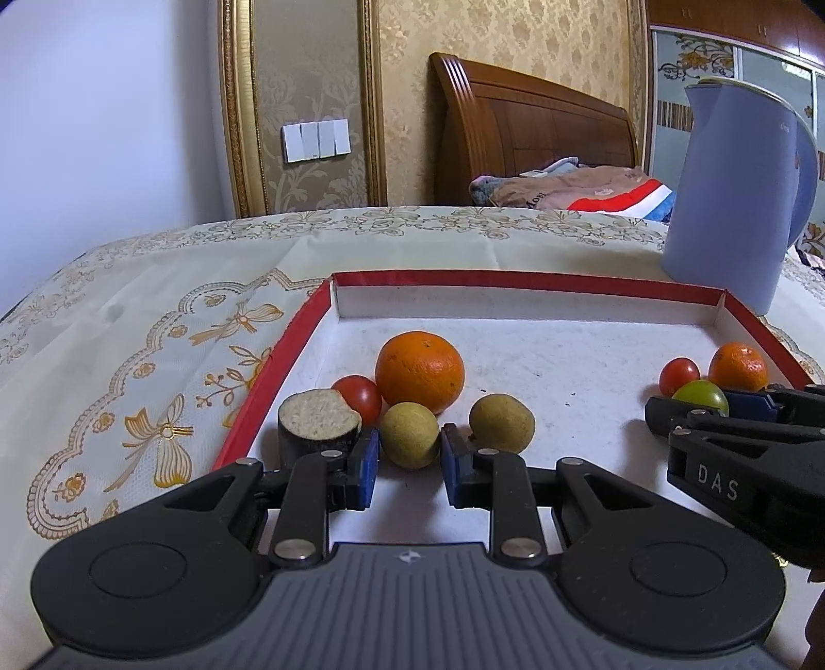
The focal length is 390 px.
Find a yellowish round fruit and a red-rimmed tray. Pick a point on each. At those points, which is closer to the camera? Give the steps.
Yellowish round fruit: at (410, 434), depth ≈ 15.2 cm
Red-rimmed tray: at (516, 281), depth ≈ 25.3 cm
Depths: 15.2 < 25.3
Closer to the camera: yellowish round fruit
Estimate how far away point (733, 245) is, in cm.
26.5
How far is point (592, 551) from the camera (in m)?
0.055
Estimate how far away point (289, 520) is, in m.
0.069
